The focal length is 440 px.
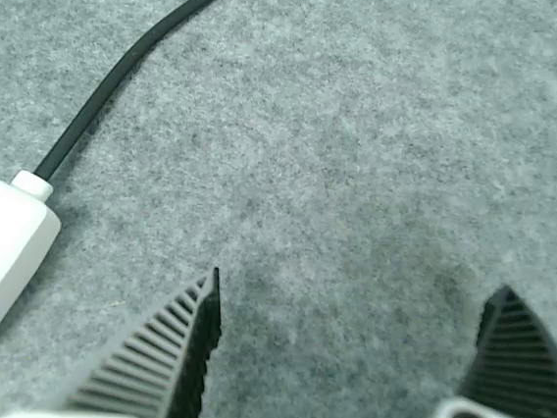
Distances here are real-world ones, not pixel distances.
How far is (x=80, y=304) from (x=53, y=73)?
0.295 feet

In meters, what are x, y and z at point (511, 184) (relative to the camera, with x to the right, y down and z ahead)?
(0.097, -0.010, 0.188)

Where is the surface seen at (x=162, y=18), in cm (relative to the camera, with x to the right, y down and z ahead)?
(-4.9, -8.0, 18.5)

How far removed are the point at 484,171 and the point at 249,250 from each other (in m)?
0.105

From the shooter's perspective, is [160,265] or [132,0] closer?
[160,265]

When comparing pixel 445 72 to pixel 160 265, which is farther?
pixel 445 72

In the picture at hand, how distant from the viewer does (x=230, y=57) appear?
18.4 centimetres

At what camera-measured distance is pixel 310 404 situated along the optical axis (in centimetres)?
14.7

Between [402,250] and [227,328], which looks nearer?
[227,328]

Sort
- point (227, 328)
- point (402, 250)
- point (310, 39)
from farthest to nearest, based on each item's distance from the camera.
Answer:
point (310, 39)
point (402, 250)
point (227, 328)

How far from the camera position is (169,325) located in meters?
0.098

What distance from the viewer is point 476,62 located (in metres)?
0.206

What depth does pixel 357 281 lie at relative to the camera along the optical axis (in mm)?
163

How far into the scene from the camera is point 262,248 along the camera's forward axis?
0.527 feet

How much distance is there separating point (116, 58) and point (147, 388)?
138mm

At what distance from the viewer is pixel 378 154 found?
0.594ft

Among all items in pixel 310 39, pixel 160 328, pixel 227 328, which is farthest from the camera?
pixel 310 39

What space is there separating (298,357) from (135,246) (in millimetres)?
68

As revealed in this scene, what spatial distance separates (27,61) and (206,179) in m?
0.083

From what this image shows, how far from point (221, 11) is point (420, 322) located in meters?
0.150

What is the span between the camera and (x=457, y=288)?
16.9 cm

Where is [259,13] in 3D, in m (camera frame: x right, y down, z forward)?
(-0.008, -0.086, 0.194)

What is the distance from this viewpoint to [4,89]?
6.40 inches
